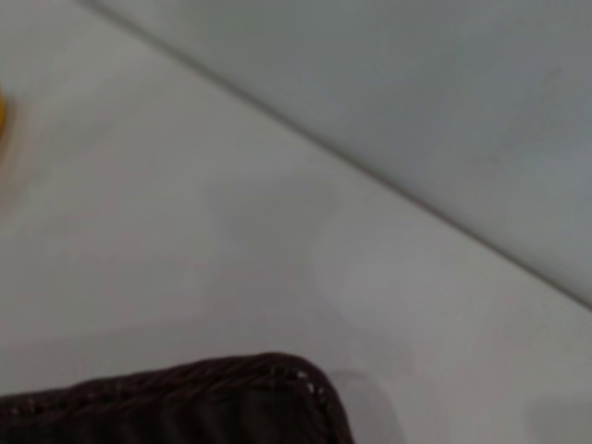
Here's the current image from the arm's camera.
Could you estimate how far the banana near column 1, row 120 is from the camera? ~19.8 inches
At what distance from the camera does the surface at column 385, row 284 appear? ~15.8 inches
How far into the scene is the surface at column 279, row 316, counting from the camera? ~15.3 inches
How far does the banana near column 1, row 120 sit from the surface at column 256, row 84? ~9.0 inches
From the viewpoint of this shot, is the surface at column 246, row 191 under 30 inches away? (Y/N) Y
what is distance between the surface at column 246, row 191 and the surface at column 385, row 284 ~5.4 inches
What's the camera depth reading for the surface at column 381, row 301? ~15.5 inches
